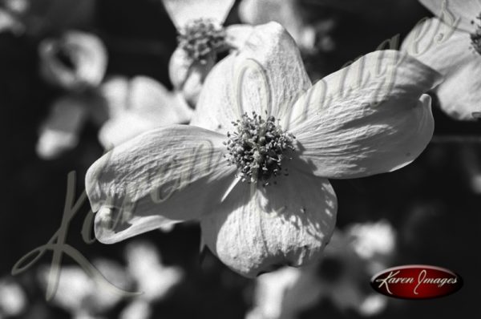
### What is the depth value of the flower center cluster at (258,147)? (in centimeters) Roughly is fine. Say it as you would aloud.
twenty-one centimetres

### Let me know the length of the white petal at (366,116). (in centimeters) Roughly is fine. Say it as you would aloud.
four centimetres

### Would the white petal at (366,116) make it through a 5 centimetres-wide passage?
yes

### Would a ruler show the flower center cluster at (258,147) as wider than 3 centimetres?
no

